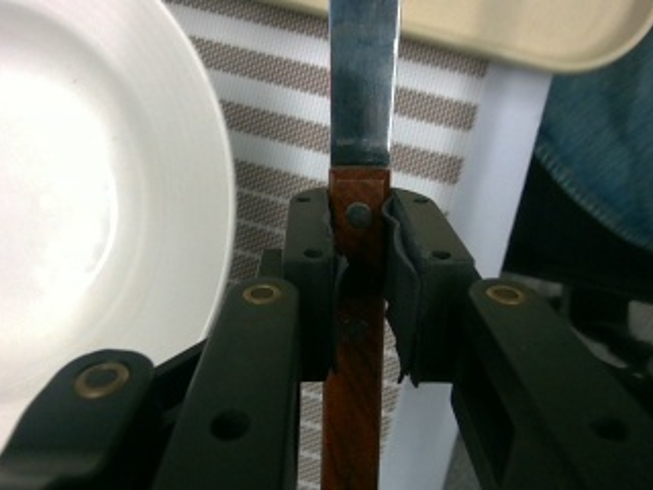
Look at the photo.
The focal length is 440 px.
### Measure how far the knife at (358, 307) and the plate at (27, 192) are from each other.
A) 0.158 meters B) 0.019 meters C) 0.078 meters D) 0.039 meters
A) 0.158 meters

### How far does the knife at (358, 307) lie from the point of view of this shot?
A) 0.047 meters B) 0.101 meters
B) 0.101 meters

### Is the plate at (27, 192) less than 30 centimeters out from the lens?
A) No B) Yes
B) Yes

